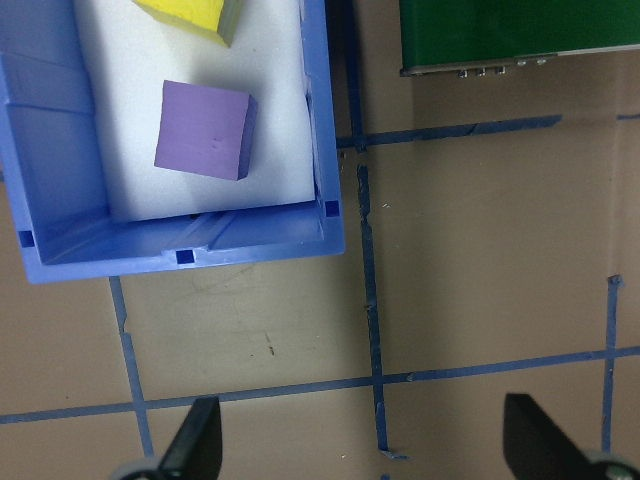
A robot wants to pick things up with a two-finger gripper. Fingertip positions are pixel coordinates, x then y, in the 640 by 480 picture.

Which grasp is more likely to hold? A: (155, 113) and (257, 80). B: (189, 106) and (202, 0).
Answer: A

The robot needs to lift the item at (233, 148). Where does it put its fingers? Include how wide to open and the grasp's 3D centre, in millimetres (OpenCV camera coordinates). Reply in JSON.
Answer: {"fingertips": [[157, 123], [263, 142]], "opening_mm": 79, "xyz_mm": [-85, -80, 345]}

